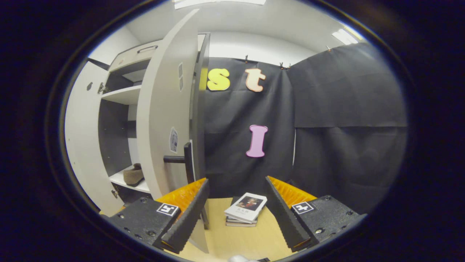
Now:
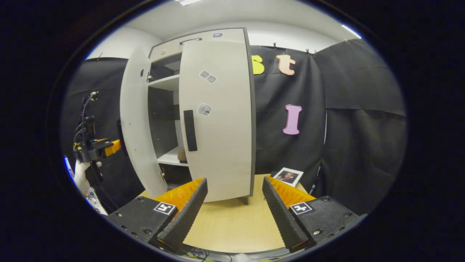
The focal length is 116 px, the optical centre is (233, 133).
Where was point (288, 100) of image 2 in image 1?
[253, 120]
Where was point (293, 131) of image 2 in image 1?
[257, 153]
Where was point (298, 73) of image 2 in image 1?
[266, 90]
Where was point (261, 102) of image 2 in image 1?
[222, 122]
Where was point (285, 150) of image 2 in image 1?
[249, 173]
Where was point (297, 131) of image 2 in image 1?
[262, 154]
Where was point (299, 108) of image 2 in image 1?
[265, 129]
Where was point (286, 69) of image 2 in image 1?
[254, 85]
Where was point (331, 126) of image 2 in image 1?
[301, 147]
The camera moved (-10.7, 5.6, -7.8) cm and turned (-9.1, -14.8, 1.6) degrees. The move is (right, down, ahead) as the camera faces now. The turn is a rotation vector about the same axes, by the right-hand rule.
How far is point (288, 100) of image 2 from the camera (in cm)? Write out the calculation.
Same point in image 1: (253, 120)
Lens distortion: too large to triangulate
Depth ≈ 90.6 cm
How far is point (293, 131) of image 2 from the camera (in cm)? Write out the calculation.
Same point in image 1: (257, 153)
Lens distortion: too large to triangulate
Depth ≈ 93.4 cm
